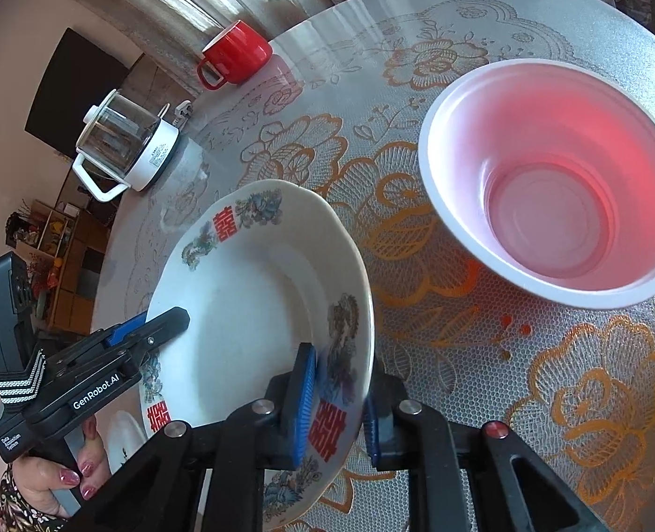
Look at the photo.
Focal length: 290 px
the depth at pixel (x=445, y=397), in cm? 10.9
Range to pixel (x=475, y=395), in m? 0.103
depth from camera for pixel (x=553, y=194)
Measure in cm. 11.0
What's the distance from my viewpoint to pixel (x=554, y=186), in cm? 11.0
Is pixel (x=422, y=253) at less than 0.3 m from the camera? yep
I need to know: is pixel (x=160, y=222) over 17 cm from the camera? yep
